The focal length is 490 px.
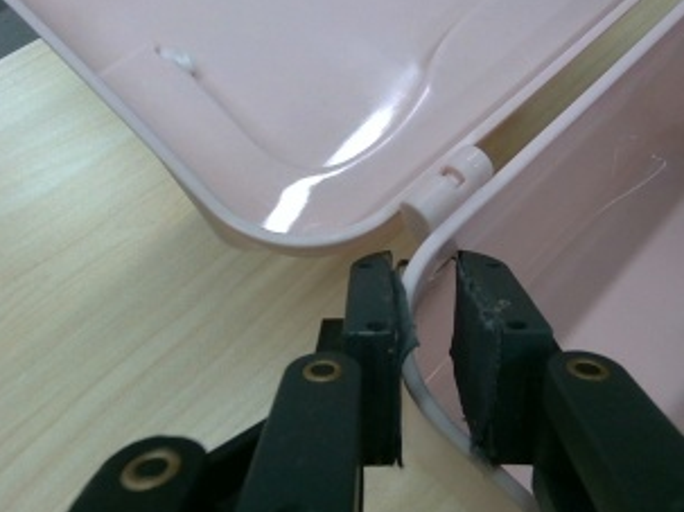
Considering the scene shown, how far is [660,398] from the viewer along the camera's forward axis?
0.629 feet

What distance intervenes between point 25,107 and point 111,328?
16.5 centimetres

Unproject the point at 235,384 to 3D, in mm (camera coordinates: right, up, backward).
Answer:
(-45, -56, -216)

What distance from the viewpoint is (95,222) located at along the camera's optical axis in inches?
10.38

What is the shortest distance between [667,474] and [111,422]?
0.216 meters

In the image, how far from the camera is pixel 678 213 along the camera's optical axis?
0.228 m

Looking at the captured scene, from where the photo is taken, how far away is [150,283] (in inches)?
9.60

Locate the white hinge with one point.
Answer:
(450,181)

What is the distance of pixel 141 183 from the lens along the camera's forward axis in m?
0.273

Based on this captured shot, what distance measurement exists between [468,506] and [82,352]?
0.179m

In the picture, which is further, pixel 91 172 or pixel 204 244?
pixel 91 172

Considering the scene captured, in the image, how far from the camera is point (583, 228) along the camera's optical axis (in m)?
0.226

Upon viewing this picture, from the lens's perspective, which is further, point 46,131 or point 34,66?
point 34,66

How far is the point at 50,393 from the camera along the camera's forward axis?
8.78 inches

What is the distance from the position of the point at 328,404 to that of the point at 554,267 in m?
0.187

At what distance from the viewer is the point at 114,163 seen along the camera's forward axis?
0.925ft

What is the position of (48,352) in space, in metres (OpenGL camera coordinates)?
(-0.131, -0.044, -0.232)

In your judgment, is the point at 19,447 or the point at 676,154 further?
the point at 676,154
